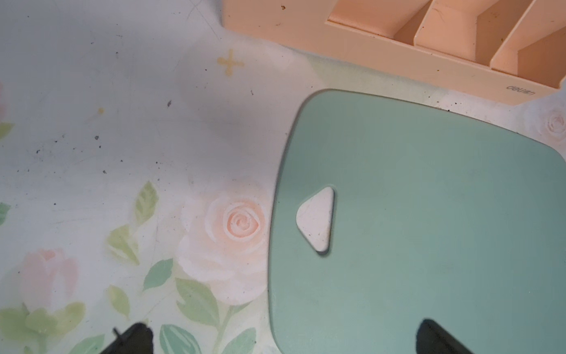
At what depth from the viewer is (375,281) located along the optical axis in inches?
10.24

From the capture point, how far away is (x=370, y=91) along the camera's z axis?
266mm

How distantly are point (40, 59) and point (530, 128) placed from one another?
48.4cm

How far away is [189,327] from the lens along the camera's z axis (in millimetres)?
229

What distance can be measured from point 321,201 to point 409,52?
144mm

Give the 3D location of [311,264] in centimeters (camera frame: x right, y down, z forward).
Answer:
(2.5, 7.2, 24.9)

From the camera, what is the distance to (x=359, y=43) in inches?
8.95

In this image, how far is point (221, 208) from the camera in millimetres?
236

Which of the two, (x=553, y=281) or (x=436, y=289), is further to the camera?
(x=553, y=281)

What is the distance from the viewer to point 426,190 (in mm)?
274

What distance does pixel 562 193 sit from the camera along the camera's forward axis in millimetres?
312

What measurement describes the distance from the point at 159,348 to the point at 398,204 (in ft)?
0.774

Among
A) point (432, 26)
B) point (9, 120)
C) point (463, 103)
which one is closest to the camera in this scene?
point (9, 120)

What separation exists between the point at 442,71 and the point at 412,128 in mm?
56

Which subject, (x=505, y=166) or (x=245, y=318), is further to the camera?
(x=505, y=166)

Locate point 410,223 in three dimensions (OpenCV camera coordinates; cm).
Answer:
(12.5, 4.2, 26.9)

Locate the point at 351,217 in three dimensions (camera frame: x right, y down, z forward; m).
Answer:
(0.064, 0.035, 0.258)

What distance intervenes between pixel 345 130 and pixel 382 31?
97 mm

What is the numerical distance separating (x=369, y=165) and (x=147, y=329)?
0.221 metres

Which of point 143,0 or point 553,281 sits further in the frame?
point 553,281

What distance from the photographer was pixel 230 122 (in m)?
0.239

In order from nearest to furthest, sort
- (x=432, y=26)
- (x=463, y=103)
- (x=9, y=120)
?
(x=9, y=120)
(x=432, y=26)
(x=463, y=103)

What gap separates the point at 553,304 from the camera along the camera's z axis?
0.302 meters
